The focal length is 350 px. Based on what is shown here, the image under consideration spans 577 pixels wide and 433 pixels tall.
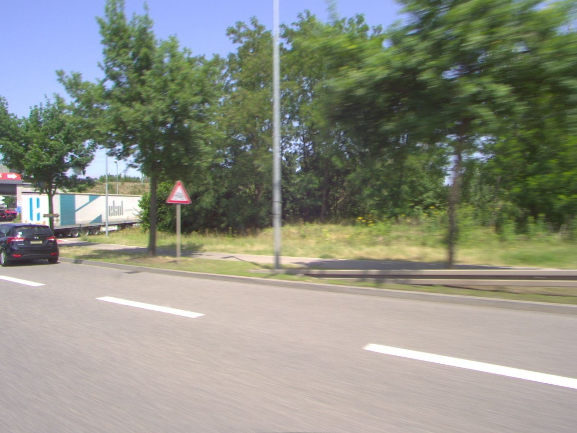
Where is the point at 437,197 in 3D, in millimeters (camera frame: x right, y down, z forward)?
(11331, -1362, 26696)

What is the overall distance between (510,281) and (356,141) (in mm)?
4548

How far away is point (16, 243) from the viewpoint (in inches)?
513

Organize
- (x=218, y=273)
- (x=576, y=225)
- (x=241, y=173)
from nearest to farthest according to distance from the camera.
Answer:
(x=218, y=273), (x=576, y=225), (x=241, y=173)

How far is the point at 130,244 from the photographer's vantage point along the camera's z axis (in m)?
21.7

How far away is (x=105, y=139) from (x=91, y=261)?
15.7ft

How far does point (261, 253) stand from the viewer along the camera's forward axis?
1512 cm

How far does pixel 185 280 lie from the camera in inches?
394

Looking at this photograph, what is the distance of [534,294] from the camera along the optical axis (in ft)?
22.6

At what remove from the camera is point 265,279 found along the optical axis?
30.4 ft

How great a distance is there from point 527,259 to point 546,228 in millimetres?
4908

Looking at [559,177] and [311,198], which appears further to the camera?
[311,198]

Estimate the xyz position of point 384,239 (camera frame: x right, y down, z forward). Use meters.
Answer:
(4.65, 1.04, 16.94)

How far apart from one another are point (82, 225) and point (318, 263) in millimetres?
29476

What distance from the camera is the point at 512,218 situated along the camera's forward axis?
15.4 m

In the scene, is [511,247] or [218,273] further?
[511,247]

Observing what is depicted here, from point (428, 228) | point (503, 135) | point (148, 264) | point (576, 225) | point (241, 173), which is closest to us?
point (503, 135)

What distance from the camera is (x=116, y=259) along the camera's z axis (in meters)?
14.0

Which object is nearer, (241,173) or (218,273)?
(218,273)

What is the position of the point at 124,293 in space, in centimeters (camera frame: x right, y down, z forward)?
(-372, 167, 807)

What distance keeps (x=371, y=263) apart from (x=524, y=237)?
716 centimetres

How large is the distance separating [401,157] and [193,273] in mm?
7005

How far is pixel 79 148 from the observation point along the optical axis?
20.8 meters
